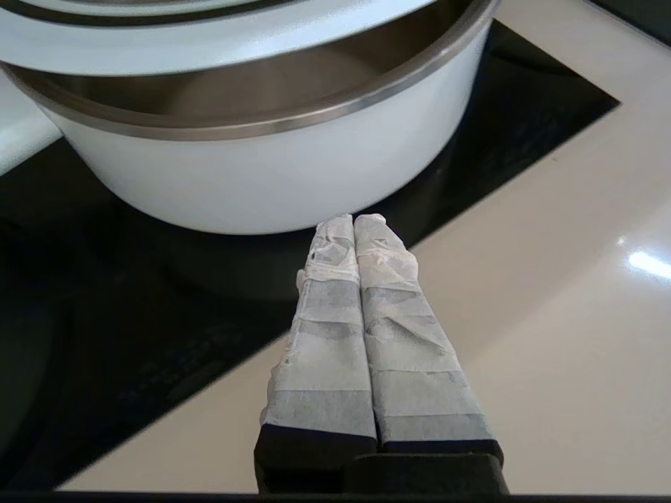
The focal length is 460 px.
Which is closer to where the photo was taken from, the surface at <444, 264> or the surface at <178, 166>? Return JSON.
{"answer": "surface at <178, 166>"}
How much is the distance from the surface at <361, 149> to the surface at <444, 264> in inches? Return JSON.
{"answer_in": 3.9}
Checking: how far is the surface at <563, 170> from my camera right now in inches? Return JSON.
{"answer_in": 12.9}
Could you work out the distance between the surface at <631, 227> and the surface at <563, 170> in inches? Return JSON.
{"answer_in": 2.3}
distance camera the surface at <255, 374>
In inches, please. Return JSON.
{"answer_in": 10.5}
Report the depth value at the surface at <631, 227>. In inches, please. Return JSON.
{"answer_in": 12.0}
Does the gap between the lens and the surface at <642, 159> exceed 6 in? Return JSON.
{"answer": true}
